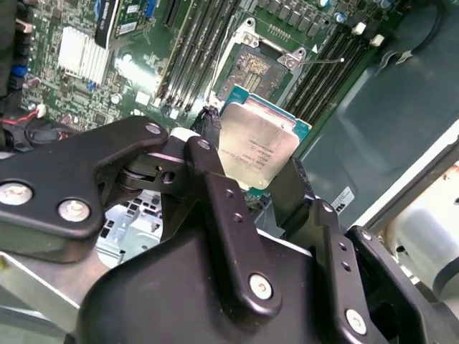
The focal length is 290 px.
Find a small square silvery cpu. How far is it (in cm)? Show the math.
Position in the image: (258, 143)
Edges: (220, 122), (287, 161)
Apparent span = √((287 − 220)² + (161 − 122)²) = 78 px
Actual span ≈ 4.2 cm
Distance = focal length × actual span ÷ apparent span = 290 × 4.2 ÷ 78 = 15.6 cm
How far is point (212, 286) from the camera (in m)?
0.07
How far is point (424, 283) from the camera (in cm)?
34.8
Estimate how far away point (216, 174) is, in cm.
9.6
